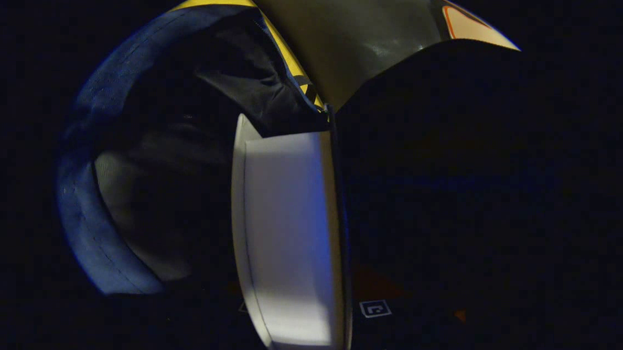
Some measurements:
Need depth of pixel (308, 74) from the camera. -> 34.1 cm
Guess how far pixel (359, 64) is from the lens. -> 28.1 cm
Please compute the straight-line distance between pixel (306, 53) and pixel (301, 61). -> 2.9 cm
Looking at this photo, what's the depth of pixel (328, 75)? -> 33.0 cm
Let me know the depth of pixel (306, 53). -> 28.0 cm
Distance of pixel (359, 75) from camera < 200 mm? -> No
